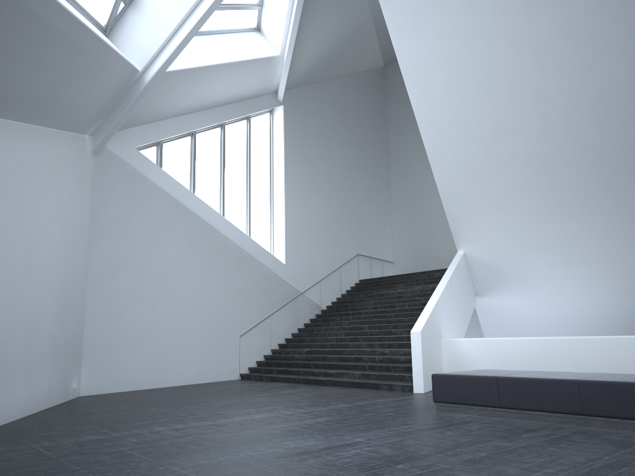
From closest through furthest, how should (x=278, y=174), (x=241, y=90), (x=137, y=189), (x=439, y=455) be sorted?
1. (x=439, y=455)
2. (x=137, y=189)
3. (x=241, y=90)
4. (x=278, y=174)

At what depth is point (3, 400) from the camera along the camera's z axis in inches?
317

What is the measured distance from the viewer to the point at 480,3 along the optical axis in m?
10.5

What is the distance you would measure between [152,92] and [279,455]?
10349mm

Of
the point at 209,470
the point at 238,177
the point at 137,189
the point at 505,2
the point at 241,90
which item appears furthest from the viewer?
the point at 238,177

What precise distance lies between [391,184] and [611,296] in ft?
45.1

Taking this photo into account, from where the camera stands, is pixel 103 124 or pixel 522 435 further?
pixel 103 124

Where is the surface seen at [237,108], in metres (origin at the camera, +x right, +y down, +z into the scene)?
(-2.59, -4.20, 17.86)

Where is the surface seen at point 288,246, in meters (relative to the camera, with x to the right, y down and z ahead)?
(-1.03, 0.32, 19.28)

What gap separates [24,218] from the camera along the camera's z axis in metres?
8.82

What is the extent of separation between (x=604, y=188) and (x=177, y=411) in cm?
982

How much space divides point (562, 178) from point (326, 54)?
10.7 meters

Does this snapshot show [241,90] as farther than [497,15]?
Yes

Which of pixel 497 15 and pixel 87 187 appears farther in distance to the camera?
pixel 87 187

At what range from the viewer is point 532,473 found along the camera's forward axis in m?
4.62

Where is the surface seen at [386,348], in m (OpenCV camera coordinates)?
(1.82, 2.94, 14.62)

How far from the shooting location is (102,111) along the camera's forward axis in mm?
12100

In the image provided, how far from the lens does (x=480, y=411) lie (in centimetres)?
799

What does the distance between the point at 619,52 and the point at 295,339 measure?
1233 centimetres

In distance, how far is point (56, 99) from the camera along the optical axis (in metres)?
9.46

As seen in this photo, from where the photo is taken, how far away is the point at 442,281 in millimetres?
14630

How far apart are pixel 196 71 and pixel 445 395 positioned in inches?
396

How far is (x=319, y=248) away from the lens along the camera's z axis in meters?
20.9
